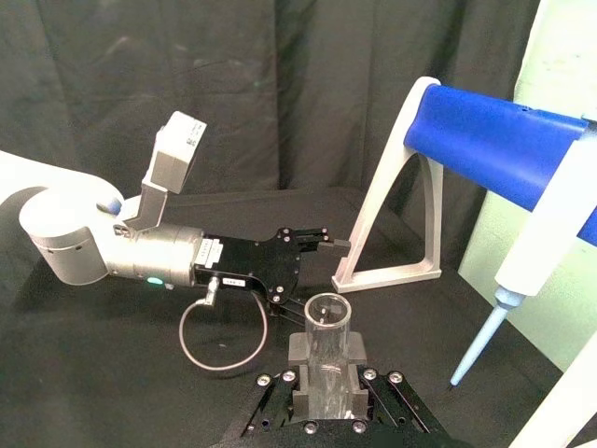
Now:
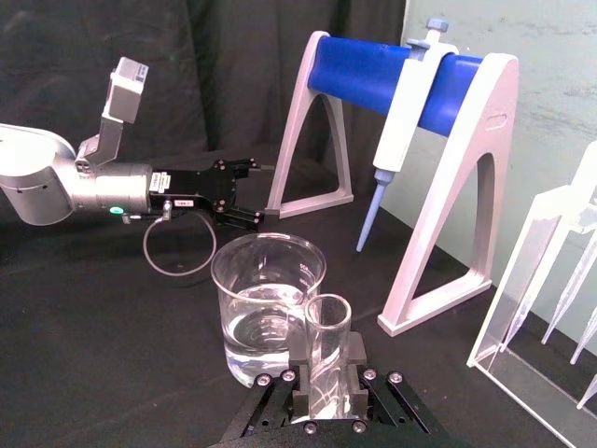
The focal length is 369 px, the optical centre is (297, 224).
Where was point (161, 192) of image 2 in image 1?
[209, 267]
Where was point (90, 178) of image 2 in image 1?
[130, 242]
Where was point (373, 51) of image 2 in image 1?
[507, 114]
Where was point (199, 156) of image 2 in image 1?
[268, 194]
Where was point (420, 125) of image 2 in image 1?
[580, 236]
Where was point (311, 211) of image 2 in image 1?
[388, 285]
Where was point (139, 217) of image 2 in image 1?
[181, 287]
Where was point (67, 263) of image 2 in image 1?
[103, 319]
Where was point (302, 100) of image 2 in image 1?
[397, 160]
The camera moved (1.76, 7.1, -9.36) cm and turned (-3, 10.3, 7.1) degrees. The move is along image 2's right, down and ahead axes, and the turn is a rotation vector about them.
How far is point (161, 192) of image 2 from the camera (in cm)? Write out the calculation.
Same point in image 1: (209, 267)
Lens distortion: small
Corrected for the turn = (209, 267) rotated by (3, -10.3, -7.1) degrees = (141, 265)
Disparity in y = 265 - 192 = 73 px
Pixels from centre = 265 - 224 = 41 px
Depth = (focal length * move down - pixels from centre * move ahead) / disparity = (369 * 7.1 - 41 * (-9.36)) / 73 = (2619.9 - (-383.76)) / 73 = 3003.66 / 73 = 41.1 cm
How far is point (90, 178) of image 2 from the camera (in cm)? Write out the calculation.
Same point in image 1: (130, 242)
Lens distortion: small
Corrected for the turn = (130, 242) rotated by (3, -10.3, -7.1) degrees = (46, 251)
Disparity in y = 251 - 178 = 73 px
Pixels from centre = 251 - 224 = 27 px
Depth = (focal length * move down - pixels from centre * move ahead) / disparity = (369 * 7.1 - 27 * (-9.36)) / 73 = (2619.9 - (-252.72)) / 73 = 2872.62 / 73 = 39.4 cm
